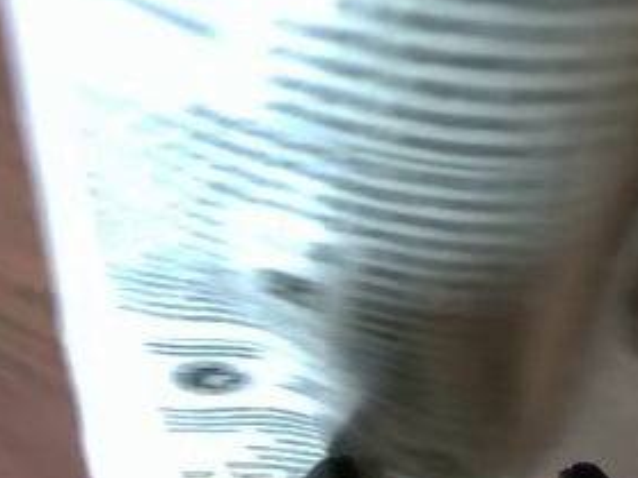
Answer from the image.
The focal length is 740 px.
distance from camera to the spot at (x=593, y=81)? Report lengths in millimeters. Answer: around 75 millimeters
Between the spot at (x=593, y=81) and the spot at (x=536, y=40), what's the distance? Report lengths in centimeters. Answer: around 0.8 centimeters
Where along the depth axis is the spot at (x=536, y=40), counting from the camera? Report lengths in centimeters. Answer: around 7.2 centimeters
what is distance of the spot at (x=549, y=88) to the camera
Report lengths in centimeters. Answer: around 7.5 centimeters
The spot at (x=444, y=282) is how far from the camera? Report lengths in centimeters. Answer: around 9.3 centimeters
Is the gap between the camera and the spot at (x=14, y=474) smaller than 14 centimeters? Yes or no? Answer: no
